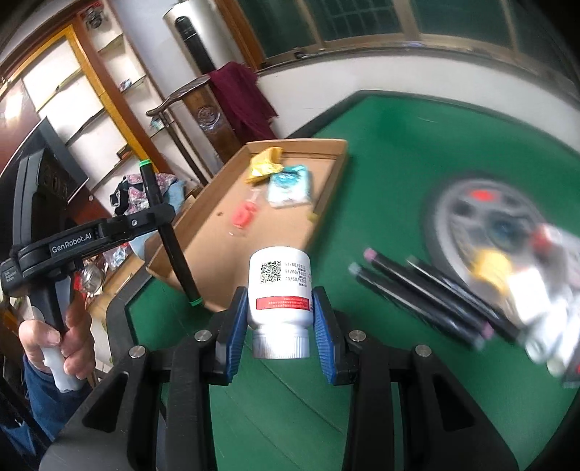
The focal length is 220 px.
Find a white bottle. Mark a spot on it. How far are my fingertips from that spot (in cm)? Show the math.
Where the fingertips would meet: at (280, 300), depth ≈ 12.9 cm
White bottle: at (280, 286), depth ≈ 10.1 cm
Ahead = object depth - fingertip depth = 10.1 - 12.9 = -2.8 cm
Right of the fingertips ≈ 0.0 cm
Down from the fingertips ≈ -1.5 cm
Straight-line distance = sqrt(ahead^2 + right^2 + down^2) = sqrt((-2.8)^2 + 0.0^2 + (-1.5)^2) = 3.2 cm
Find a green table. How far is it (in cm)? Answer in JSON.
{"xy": [399, 163], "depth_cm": 29.0}
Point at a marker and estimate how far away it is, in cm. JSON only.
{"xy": [170, 239], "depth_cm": 19.0}
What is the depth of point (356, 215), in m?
0.26
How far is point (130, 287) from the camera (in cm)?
33.0
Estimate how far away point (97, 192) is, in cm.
130.5
